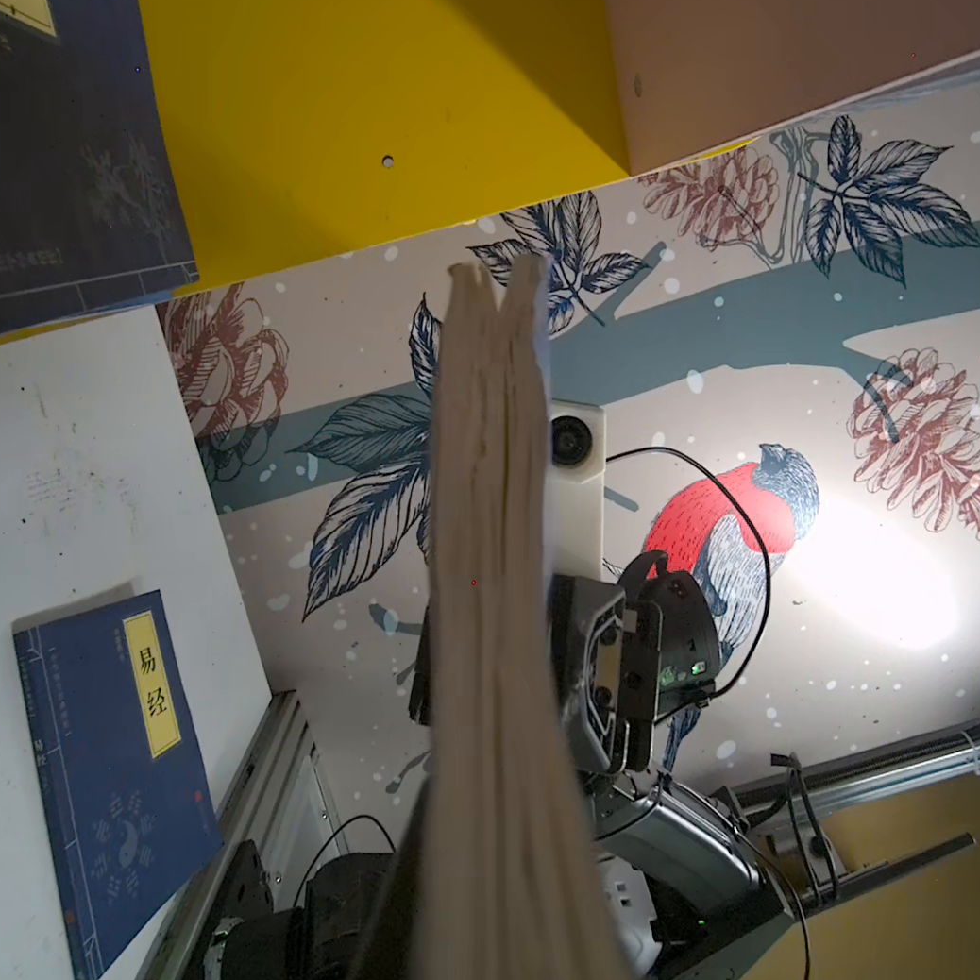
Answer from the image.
Does the yellow label near 141,629 come after or before the image centre in a right-to-left scan?
After.
If the gripper pushed the yellow label near 141,629 sideways away from itself, which way would the yellow label near 141,629 slide, left or right, from the camera's view?
Left.
If the photo were flipped upside down, which of the yellow label near 141,629 or the book near 122,779 would end up nearer the bottom edge?
The yellow label.
Should the camera swing right or left to carry the book near 122,779 away from the centre of the view?
Right.
